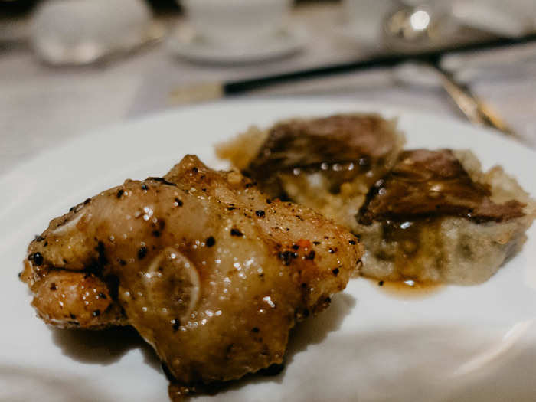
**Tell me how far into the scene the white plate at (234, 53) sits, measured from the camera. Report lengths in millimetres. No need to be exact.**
612 mm.

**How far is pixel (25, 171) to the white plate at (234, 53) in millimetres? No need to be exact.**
281 mm.

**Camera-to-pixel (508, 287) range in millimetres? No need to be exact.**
324 mm.

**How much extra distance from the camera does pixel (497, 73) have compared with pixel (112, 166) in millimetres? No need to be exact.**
160 mm.

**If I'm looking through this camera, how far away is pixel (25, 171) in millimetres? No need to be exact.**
378 mm.

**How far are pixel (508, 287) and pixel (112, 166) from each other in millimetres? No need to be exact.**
224 mm.

